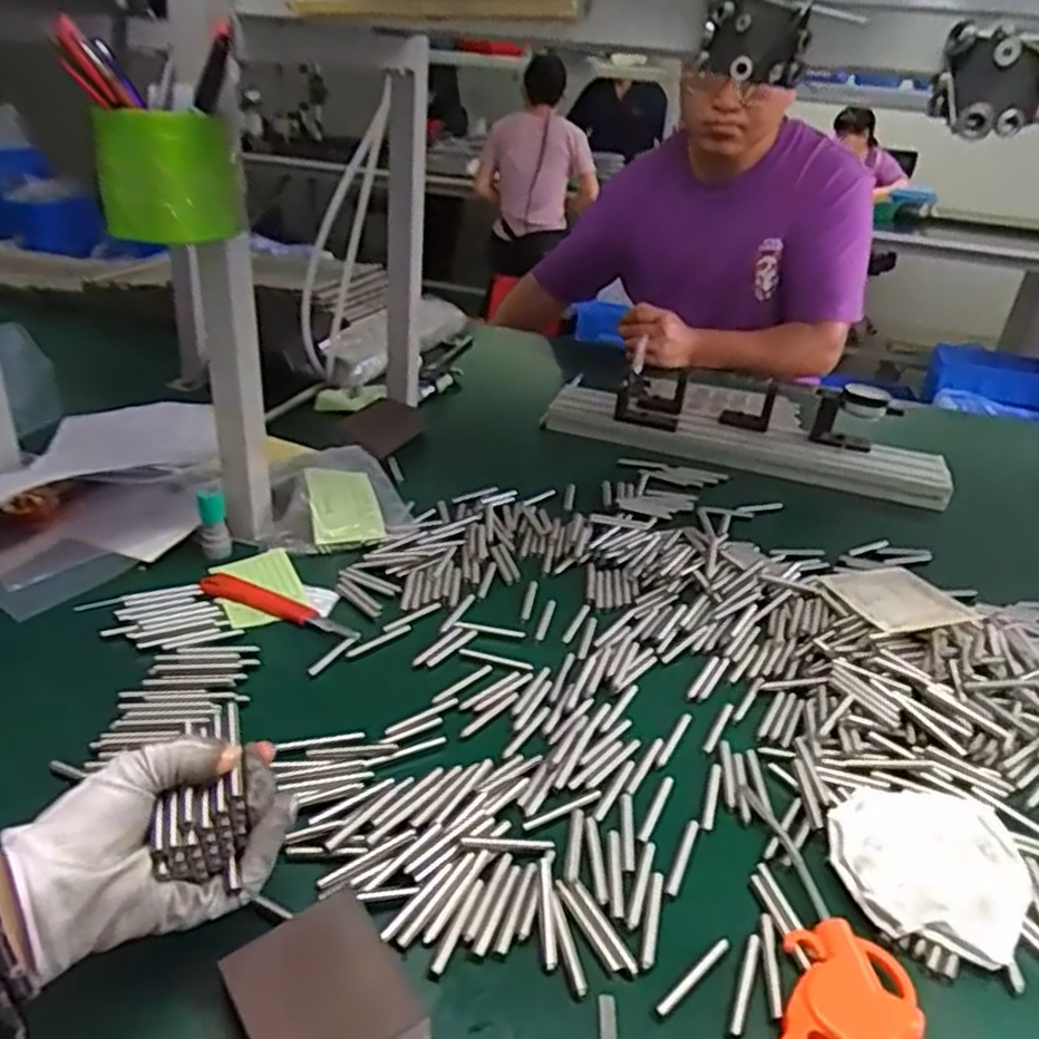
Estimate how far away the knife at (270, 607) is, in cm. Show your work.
Edges: (198, 582), (358, 634)
Physical span parallel to the image plane ≈ 13.5 cm
Span in the image = √((358 - 198)² + (634 - 582)²) = 168 px
Focal length ≈ 810 px
Distance = focal length · physical span / span in the image = 810 · 13.5 / 168 = 65.1 cm
